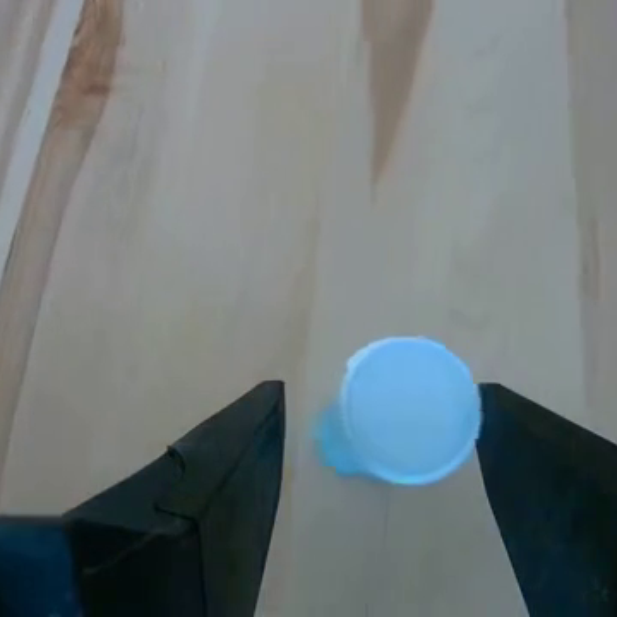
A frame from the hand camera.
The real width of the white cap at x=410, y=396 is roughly 2.6 cm.
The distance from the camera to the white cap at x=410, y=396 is 10.2 cm.
